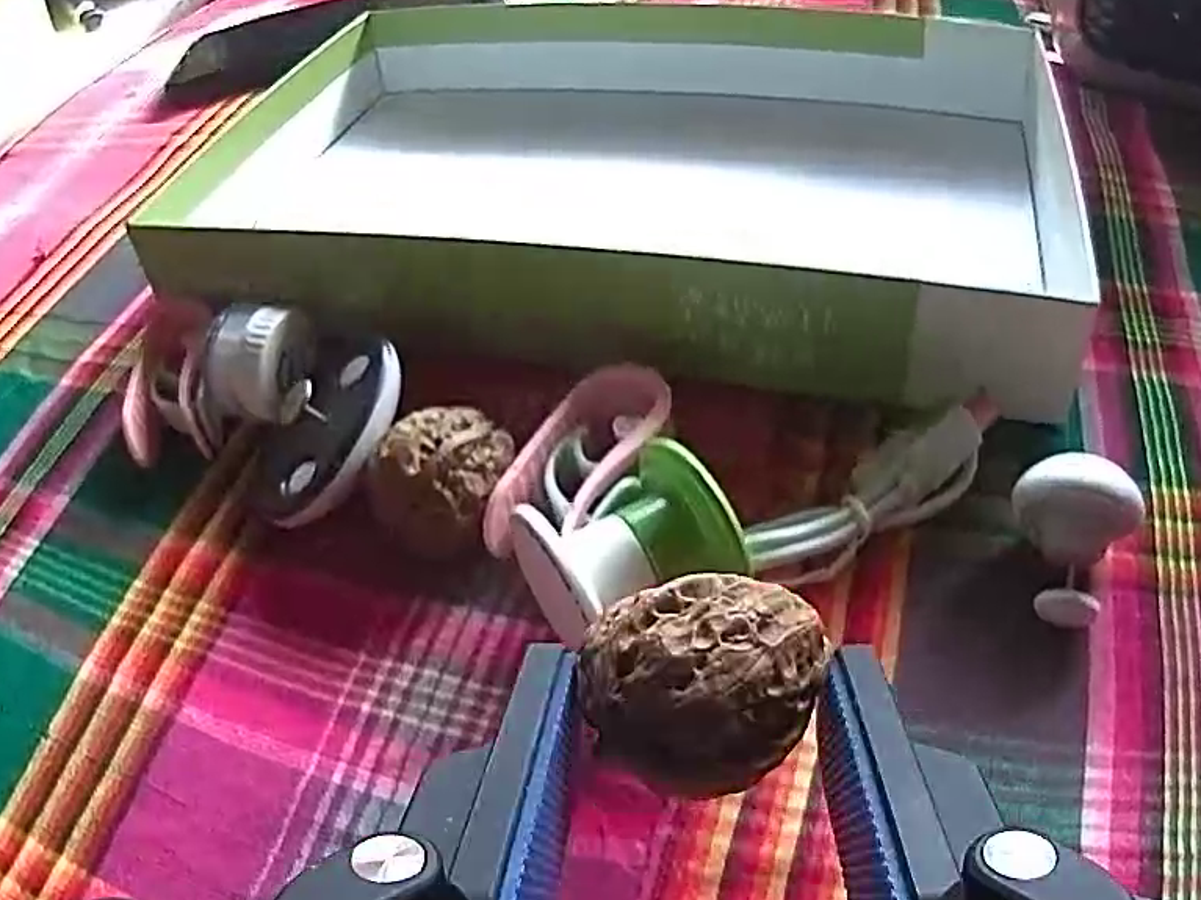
Question: can you tell me if the brown wrinkled walnut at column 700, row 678 is down or up from the box at column 840, row 204 in the picture?
Answer: Down

Question: Is the box at column 840, row 204 positioned nearer to the camera than the brown wrinkled walnut, or farther away from it? Answer with closer or farther.
Answer: Farther

Question: Is a finger opening of 40 mm too small for the brown wrinkled walnut? True or false?
Answer: False

Question: Identify the direction, left or right, in which the box at column 840, row 204 must move to be horizontally centred in the picture.
Answer: Left

